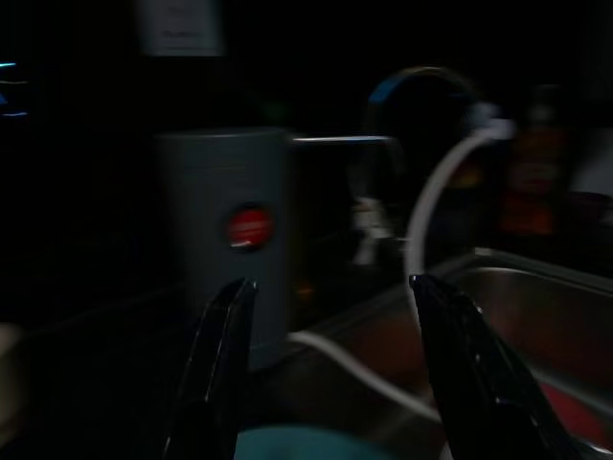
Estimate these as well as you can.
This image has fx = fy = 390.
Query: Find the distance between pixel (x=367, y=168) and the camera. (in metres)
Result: around 0.552 metres
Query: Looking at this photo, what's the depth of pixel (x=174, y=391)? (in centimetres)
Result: around 6.8 centimetres
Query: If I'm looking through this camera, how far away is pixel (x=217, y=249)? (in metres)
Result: around 0.364 metres
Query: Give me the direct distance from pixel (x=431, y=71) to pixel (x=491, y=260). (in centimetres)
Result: around 35.6 centimetres
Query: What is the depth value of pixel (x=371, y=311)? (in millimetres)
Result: around 547 millimetres
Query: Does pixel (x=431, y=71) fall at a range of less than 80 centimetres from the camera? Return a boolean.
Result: true
